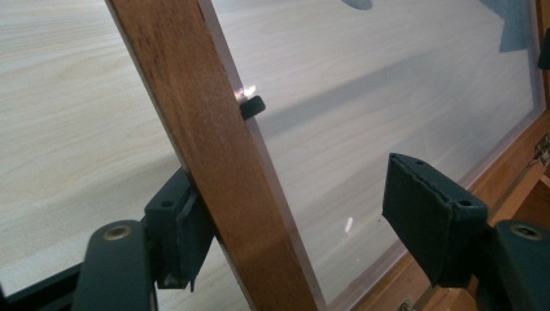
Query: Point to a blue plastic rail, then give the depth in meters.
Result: I'd need a view that shows the blue plastic rail, and this one doesn't.
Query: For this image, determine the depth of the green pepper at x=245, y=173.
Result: I don't see any green pepper in this image.
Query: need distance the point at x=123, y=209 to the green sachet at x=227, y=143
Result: I can't spot any green sachet.
